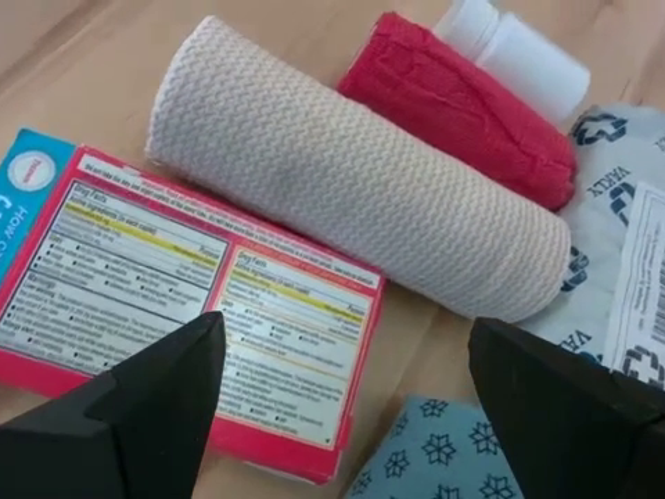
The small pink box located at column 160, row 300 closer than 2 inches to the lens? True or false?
False
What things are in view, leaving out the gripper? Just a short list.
beige roll, red roll, white bottle, medicine box, white packet with dark print, blue snowflake packet
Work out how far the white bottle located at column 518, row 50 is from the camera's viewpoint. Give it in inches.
8 inches
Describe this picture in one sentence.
A gripper's two dark fingers reach over a wooden surface holding what look like first-aid supplies, including bandage rolls, a medicine box, a white bottle and printed packets.
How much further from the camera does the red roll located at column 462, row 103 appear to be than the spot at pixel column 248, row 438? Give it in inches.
2 inches
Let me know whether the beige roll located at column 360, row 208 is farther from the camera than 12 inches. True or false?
False
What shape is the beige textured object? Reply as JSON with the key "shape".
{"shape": "cylinder"}
